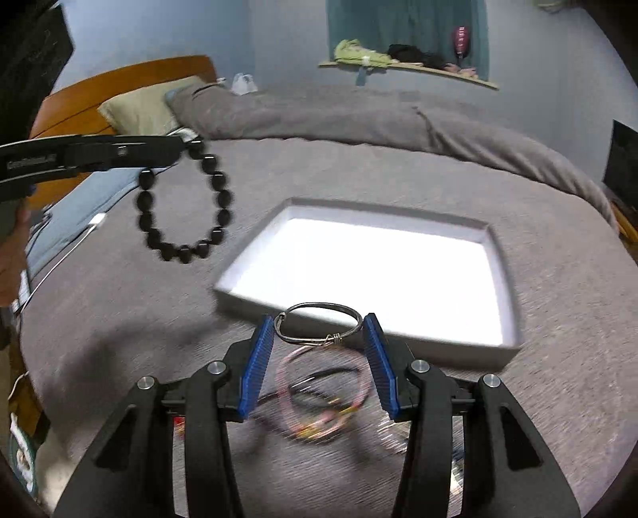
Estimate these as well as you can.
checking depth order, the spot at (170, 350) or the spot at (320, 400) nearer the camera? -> spot at (320, 400)
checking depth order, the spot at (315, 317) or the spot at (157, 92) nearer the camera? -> spot at (315, 317)
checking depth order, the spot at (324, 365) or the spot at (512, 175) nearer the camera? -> spot at (324, 365)
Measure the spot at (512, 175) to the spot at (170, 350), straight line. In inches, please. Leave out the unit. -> 32.2
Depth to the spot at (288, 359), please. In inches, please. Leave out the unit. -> 7.6
